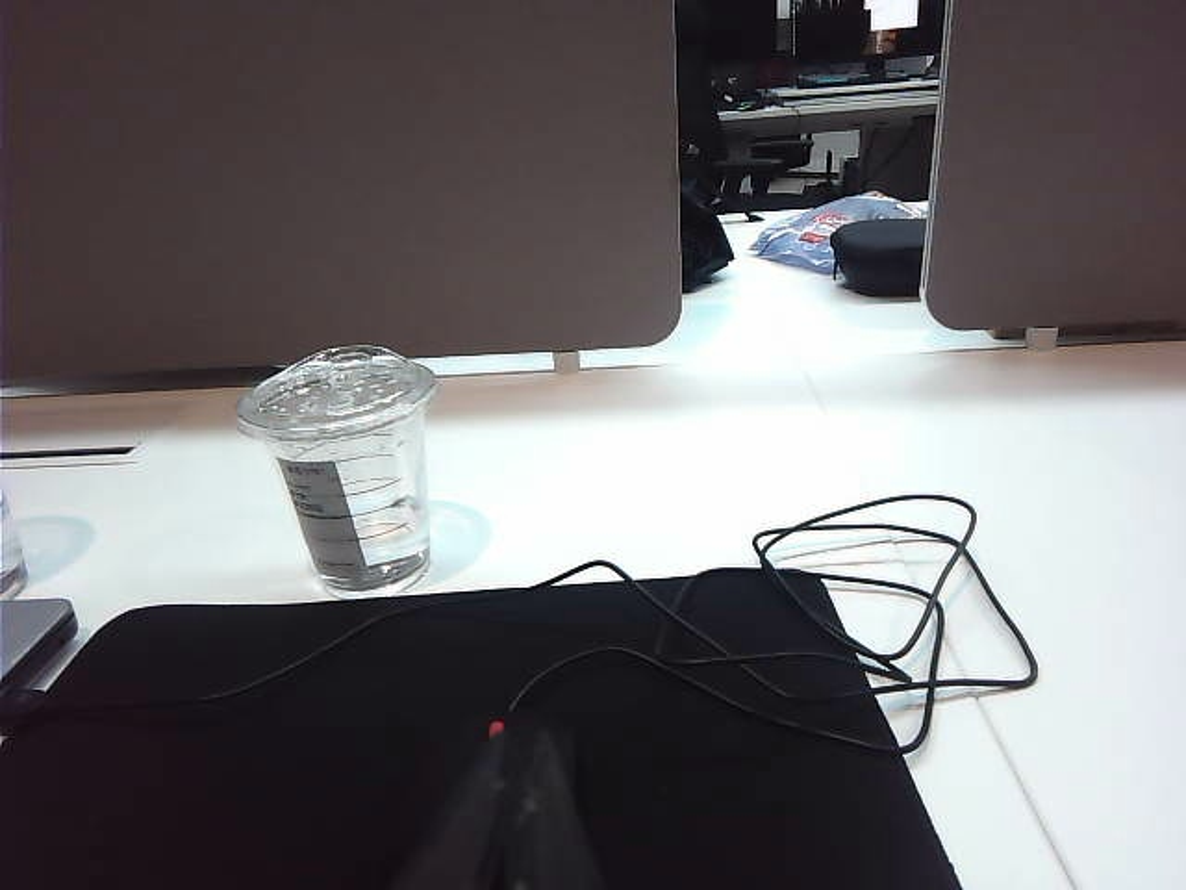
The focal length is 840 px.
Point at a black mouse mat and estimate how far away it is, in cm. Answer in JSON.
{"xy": [369, 742], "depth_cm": 34.1}
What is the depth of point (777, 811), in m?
0.299
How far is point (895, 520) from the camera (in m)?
0.487
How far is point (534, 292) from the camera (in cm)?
72.4
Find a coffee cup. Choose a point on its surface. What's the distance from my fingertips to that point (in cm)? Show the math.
Where the fingertips would meet: at (524, 770), depth ≈ 9.6 cm
Coffee cup: at (345, 475), depth ≈ 40.5 cm
Forward = object depth - fingertip depth = 40.5 - 9.6 = 30.9 cm
Right of the fingertips ≈ -11.5 cm
Down from the fingertips ≈ -2.1 cm
Distance = √(forward² + right² + down²) = √(30.9² + (-11.5)² + (-2.1)²) = 33.0 cm
